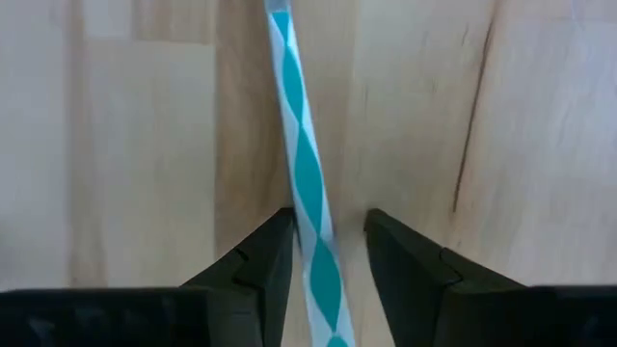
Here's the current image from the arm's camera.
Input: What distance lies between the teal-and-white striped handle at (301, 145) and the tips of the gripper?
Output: About 1.2 inches.
